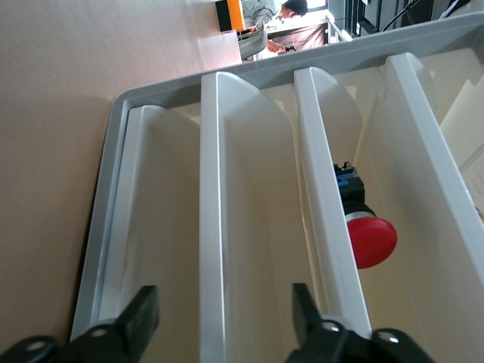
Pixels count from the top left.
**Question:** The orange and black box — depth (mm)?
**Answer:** 798mm.

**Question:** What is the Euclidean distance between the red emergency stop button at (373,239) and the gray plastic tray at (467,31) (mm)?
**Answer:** 154mm.

